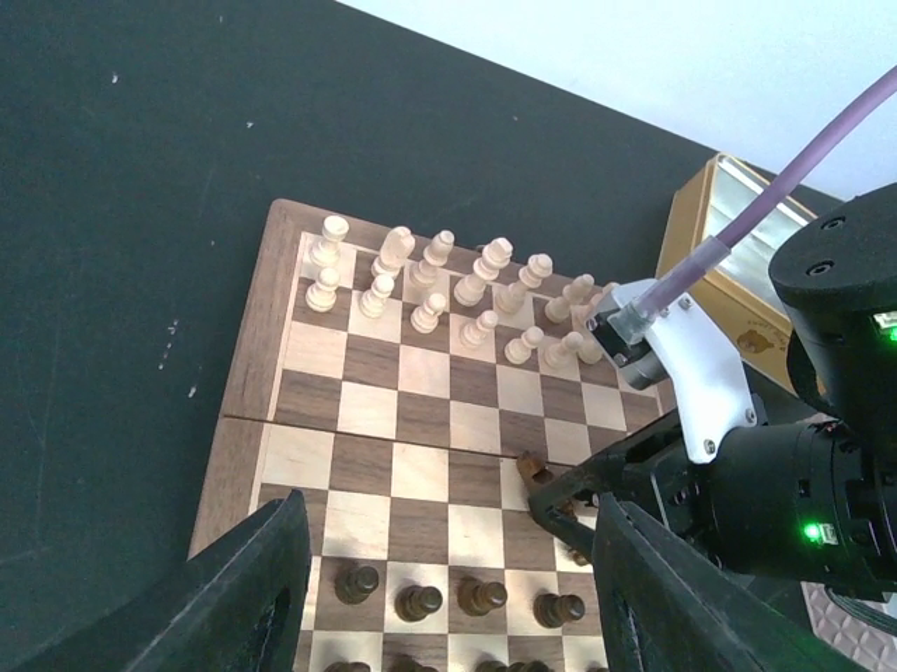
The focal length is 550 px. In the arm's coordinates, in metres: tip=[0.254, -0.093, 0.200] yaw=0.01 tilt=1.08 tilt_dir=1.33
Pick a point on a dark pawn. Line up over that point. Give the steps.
Dark pawn: at (555, 609)
Going straight down, the gripper lands at: (275, 626)
Error right in the image ≈ 0.120 m
Error up in the image ≈ 0.010 m
Image right, in the arm's axes = (cos(yaw), sin(yaw)) = (cos(0.01), sin(0.01)) = (1.000, 0.010)
Image up, in the arm's axes = (-sin(yaw), cos(yaw)) = (-0.010, 1.000)
Move = error right × image right + error up × image up = 0.120 × (1.000, 0.010) + 0.010 × (-0.010, 1.000) = (0.120, 0.011) m
Goal = tip + move = (0.254, -0.093) + (0.120, 0.011) = (0.374, -0.082) m
Distance to move = √(0.120² + 0.011²) = 0.121 m
Lined up to begin with (within 0.02 m)? 0.121 ≥ 0.02, so no
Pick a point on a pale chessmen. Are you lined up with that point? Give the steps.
Pale chessmen: at (422, 273)
Going straight down, the gripper lands at: (275, 626)
Error right in the image ≈ 0.047 m
Error up in the image ≈ 0.192 m
Image right, in the arm's axes = (cos(yaw), sin(yaw)) = (cos(0.01), sin(0.01)) = (1.000, 0.010)
Image up, in the arm's axes = (-sin(yaw), cos(yaw)) = (-0.010, 1.000)
Move = error right × image right + error up × image up = 0.047 × (1.000, 0.010) + 0.192 × (-0.010, 1.000) = (0.045, 0.192) m
Goal = tip + move = (0.254, -0.093) + (0.045, 0.192) = (0.299, 0.099) m
Distance to move = √(0.045² + 0.192²) = 0.197 m
Lined up (within 0.02 m)? 0.197 ≥ 0.02, so no
